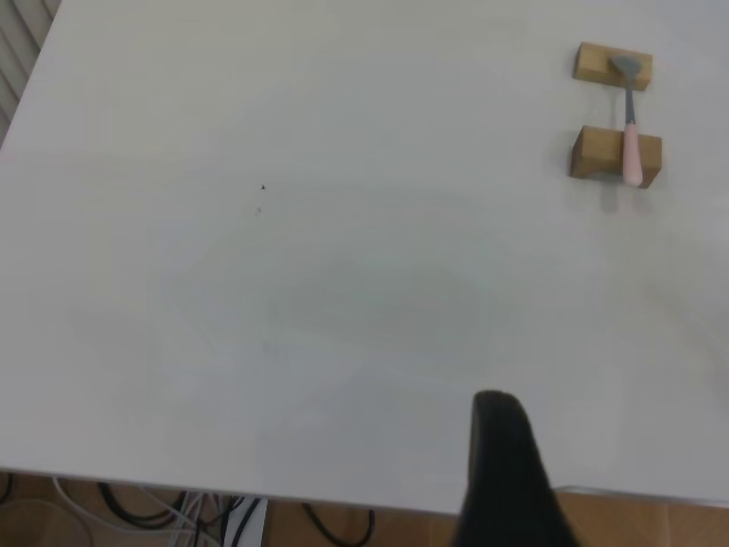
Find the distance between point [445, 450] and the camera.
=> 0.467 m.
how far away is point [616, 264] from the camera in this shot
=> 0.527 m.
distance from camera to point [329, 464]?
=> 0.462 m.
What's the as-the-crow-flies distance from point [616, 264] to point [445, 450]?
=> 0.194 m.
